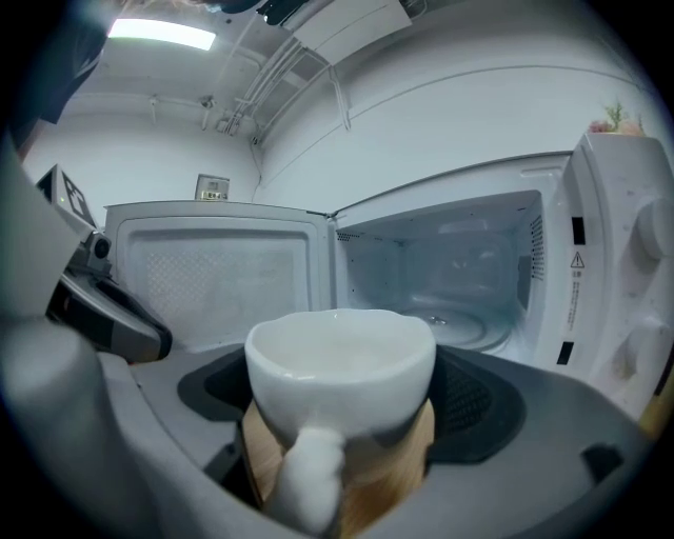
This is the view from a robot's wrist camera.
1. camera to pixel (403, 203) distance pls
Approximately 18.0 cm.
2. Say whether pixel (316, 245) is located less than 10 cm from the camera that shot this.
No.
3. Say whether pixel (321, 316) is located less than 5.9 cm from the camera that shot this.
No.
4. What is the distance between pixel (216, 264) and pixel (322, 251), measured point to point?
Approximately 16.8 cm.
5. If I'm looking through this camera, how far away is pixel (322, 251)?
Approximately 27.7 cm.
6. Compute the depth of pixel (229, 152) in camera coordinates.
Approximately 186.5 cm.
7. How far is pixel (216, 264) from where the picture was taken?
Approximately 18.5 cm.
